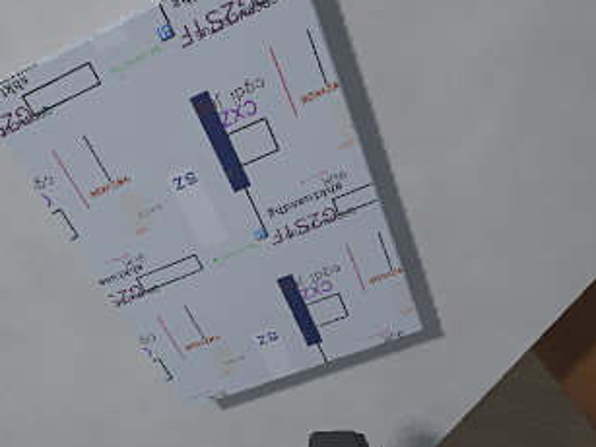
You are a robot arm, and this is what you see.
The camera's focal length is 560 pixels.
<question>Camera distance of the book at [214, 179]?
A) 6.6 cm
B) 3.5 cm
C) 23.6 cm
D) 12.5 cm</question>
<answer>C</answer>
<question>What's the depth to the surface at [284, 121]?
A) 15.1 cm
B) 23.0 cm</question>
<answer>B</answer>
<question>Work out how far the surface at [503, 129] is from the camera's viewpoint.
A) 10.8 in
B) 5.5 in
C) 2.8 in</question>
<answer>A</answer>
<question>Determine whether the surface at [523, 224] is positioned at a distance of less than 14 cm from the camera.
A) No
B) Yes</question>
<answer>A</answer>
